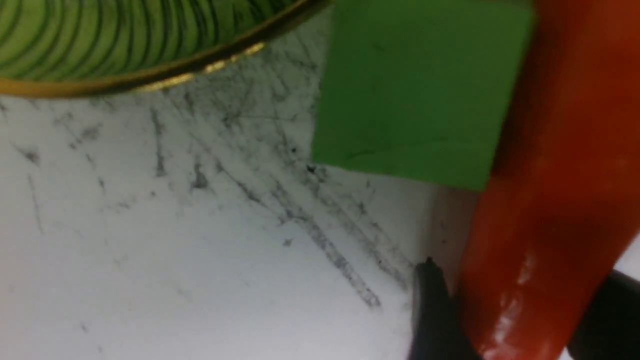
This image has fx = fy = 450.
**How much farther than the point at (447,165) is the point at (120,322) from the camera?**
Approximately 2 in.

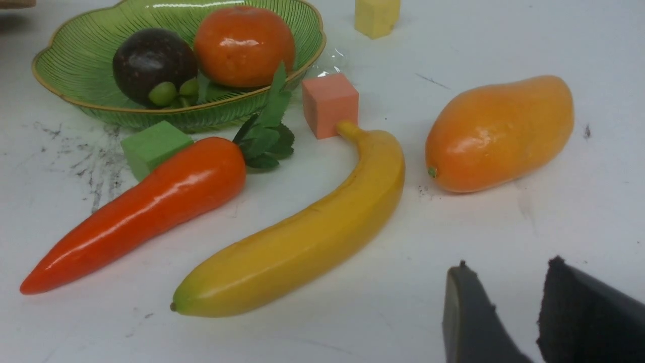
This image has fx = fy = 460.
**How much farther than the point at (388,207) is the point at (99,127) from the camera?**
Approximately 4 in.

